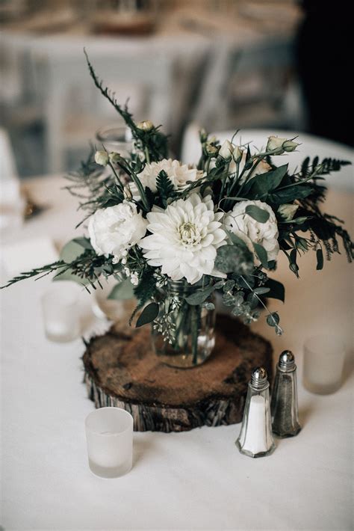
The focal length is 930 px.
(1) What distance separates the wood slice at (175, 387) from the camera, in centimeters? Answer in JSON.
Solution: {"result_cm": 112.1}
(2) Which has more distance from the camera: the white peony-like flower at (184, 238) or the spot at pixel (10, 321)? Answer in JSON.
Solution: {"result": "spot at pixel (10, 321)"}
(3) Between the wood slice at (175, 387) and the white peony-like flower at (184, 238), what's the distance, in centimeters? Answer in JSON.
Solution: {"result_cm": 22.1}
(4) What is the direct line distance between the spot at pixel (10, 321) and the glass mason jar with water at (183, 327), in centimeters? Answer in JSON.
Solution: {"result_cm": 29.3}
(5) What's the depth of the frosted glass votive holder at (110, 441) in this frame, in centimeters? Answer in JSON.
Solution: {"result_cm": 101.1}
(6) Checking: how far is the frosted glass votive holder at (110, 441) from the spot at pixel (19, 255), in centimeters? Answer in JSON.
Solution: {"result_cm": 50.9}
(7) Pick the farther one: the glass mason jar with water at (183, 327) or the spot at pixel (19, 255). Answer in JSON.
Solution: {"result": "spot at pixel (19, 255)"}
